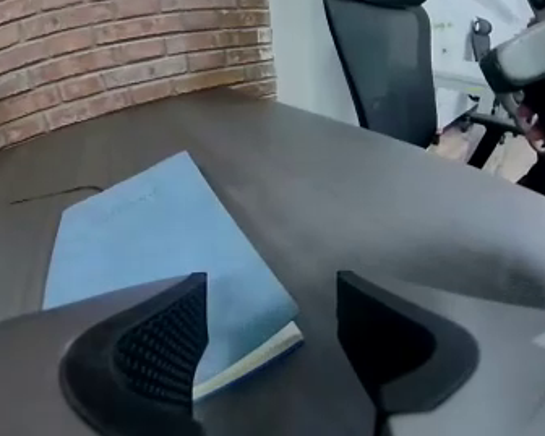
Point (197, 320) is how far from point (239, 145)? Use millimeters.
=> Around 275 mm.
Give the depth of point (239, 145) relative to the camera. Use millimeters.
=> 327 mm from the camera.
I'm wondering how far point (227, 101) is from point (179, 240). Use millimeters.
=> Somewhere around 447 mm.
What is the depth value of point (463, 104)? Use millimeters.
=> Maybe 1837 mm.
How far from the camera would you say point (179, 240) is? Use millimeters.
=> 173 mm, roughly.
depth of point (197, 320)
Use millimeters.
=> 92 mm.
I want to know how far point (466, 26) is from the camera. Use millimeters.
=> I'd say 1403 mm.
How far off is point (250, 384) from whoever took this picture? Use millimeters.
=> Looks like 117 mm.
